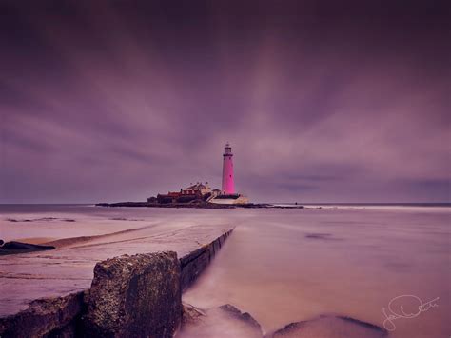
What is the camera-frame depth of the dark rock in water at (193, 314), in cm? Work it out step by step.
Opposite edges: (182, 314), (205, 314)
True size parallel to the image plane ~ 20.5 cm
Size in pixels = 205 - 182 = 23 px
Focal length ~ 290 px
Depth = focal length * true size / size in pixels = 290 * 20.5 / 23 = 258.5 cm
